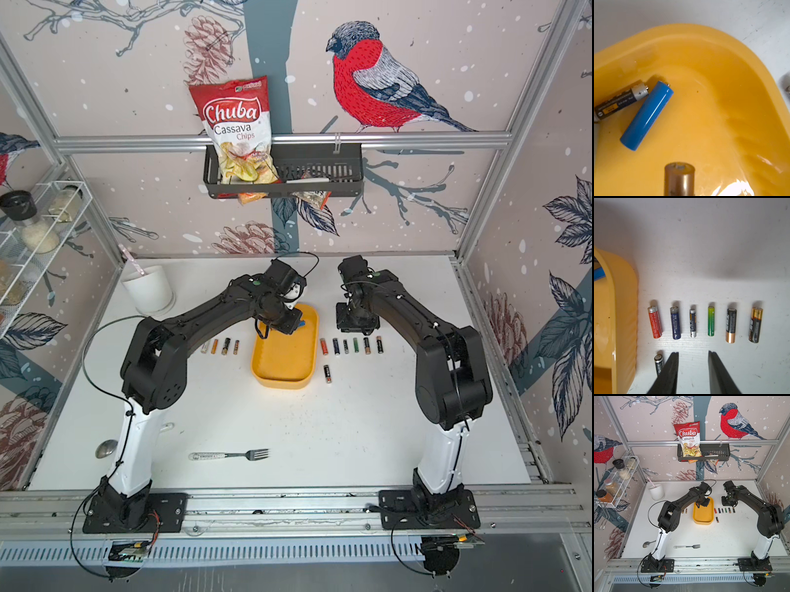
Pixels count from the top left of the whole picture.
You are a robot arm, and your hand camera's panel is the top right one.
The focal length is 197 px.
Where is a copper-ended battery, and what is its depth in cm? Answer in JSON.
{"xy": [679, 183], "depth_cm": 8.0}
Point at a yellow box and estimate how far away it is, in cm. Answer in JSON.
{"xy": [765, 103], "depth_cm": 11.1}
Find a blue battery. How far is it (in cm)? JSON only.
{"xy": [647, 115], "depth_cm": 13.7}
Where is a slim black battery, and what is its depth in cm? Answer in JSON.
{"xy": [618, 104], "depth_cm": 13.6}
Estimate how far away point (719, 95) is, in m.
0.152
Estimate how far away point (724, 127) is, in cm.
15.7
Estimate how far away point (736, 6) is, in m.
0.157
